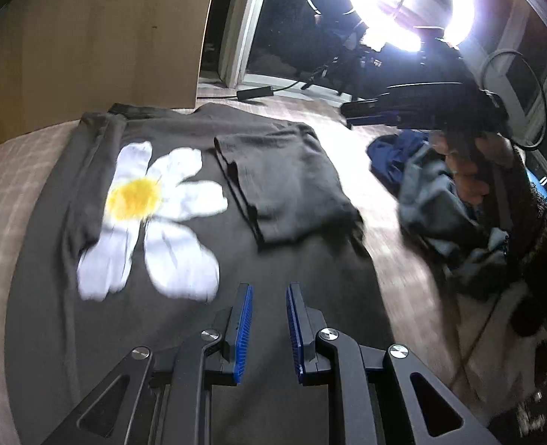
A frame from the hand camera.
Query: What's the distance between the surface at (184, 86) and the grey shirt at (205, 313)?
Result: 321 millimeters
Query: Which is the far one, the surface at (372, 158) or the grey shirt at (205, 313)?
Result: The surface at (372, 158)
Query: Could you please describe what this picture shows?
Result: A dark garment with a large white and yellow flower print lies partly folded on a wooden surface, with gripper jaws in the foreground, another gripper-like device at the upper right and a pile of dark fabric on the right.
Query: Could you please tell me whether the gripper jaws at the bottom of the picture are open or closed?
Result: The gripper jaws are open.
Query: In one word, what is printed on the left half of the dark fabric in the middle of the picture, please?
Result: Flower
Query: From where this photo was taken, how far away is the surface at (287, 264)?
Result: 190 millimeters
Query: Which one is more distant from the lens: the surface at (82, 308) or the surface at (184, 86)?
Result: The surface at (184, 86)
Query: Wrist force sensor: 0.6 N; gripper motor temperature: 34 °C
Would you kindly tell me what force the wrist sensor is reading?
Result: The wrist force sensor is reading 0.6 N.
